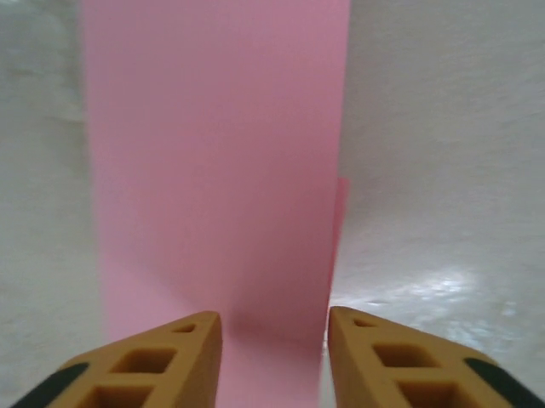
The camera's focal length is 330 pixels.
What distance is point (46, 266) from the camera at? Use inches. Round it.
5 inches
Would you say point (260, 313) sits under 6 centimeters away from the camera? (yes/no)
no
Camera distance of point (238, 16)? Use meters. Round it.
0.10 meters
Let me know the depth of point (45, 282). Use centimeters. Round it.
14 centimeters
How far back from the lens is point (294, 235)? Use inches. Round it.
4 inches
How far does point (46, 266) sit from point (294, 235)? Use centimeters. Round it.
11 centimeters
